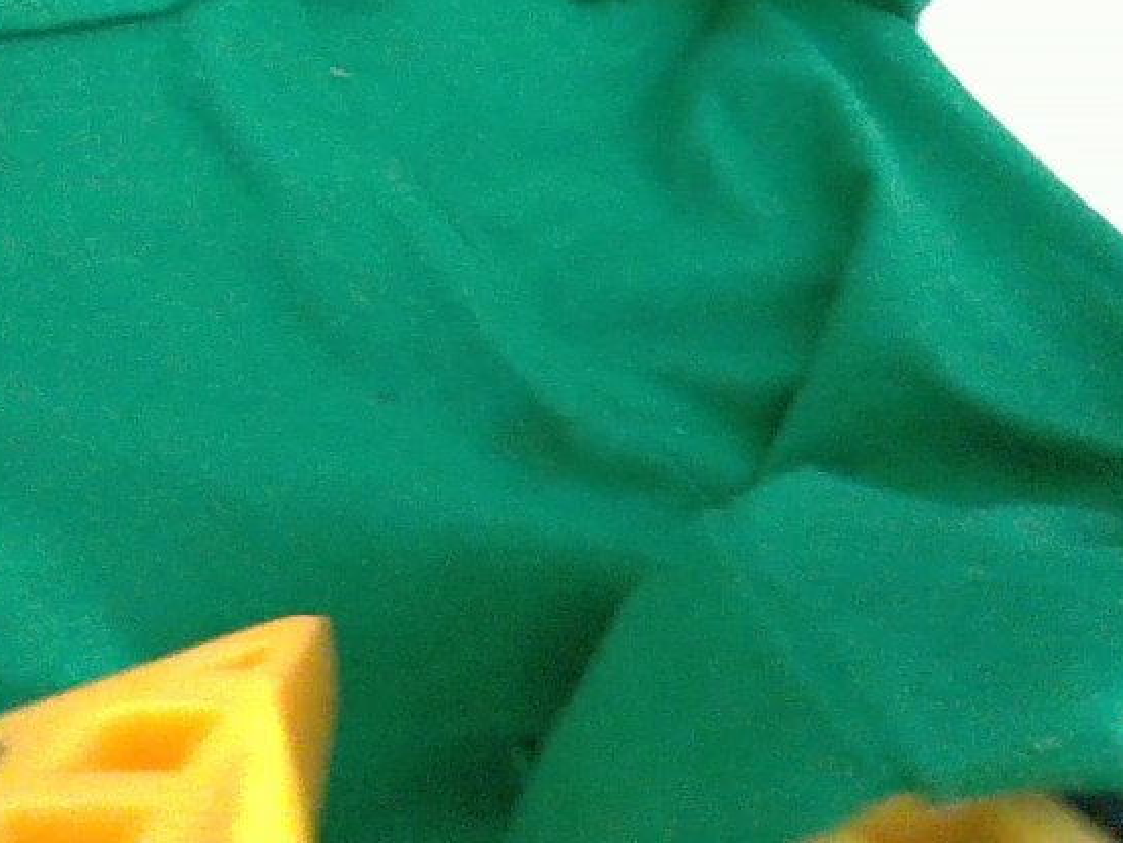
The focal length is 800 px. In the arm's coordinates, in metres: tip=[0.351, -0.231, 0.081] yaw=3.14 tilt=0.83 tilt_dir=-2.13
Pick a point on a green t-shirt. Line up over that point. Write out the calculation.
Green t-shirt: pixel (513, 271)
Spot straight below the gripper: (383, 633)
Error right in the image ≈ 0.033 m
Error up in the image ≈ 0.066 m
Image right, in the arm's axes = (cos(yaw), sin(yaw)) = (cos(3.14), sin(3.14)) = (-1.000, 0.002)
Image up, in the arm's axes = (-sin(yaw), cos(yaw)) = (-0.002, -1.000)
Move = error right × image right + error up × image up = 0.033 × (-1.000, 0.002) + 0.066 × (-0.002, -1.000) = (-0.033, -0.066) m
Target = tip + move = (0.351, -0.231) + (-0.033, -0.066) = (0.318, -0.297) m
Distance to move = √((-0.033)² + (-0.066)²) = 0.074 m
Lined up before the move (within 0.02 m)? 0.074 ≥ 0.02, so no
